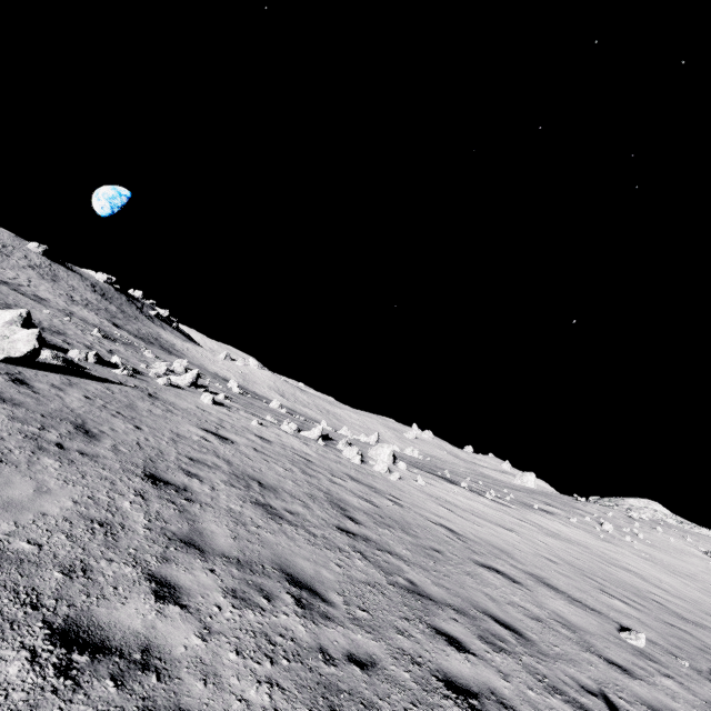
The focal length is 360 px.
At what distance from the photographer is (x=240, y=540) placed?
5703 millimetres

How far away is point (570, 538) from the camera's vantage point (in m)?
18.9

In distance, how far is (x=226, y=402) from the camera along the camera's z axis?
79.0 feet

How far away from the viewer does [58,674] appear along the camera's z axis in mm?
2580

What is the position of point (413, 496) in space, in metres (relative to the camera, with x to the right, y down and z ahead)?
(2.49, 6.00, 15.18)

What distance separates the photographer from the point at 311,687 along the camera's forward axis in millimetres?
3404

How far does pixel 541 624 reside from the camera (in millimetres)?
7203

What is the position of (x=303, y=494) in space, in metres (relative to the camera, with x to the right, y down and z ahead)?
(-1.39, 3.76, 9.59)

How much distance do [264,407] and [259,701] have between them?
31.6 metres

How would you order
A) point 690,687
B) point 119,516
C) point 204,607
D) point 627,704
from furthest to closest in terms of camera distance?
point 690,687, point 627,704, point 119,516, point 204,607

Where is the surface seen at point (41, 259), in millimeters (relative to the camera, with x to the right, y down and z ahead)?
(-64556, -19767, 73125)

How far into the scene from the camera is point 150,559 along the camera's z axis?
431 centimetres

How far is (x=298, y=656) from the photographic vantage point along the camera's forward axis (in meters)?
3.73

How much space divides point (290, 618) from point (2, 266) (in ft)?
242

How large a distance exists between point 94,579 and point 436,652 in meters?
4.29

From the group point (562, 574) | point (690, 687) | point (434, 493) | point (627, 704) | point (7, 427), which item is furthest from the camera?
point (434, 493)

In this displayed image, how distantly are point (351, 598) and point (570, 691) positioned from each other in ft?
11.3

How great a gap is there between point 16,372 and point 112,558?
909 cm

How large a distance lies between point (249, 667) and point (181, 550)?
77.9 inches

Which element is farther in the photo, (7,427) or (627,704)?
(7,427)

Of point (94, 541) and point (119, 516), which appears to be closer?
point (94, 541)

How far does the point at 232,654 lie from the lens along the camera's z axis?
11.2 ft

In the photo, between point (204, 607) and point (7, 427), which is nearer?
point (204, 607)
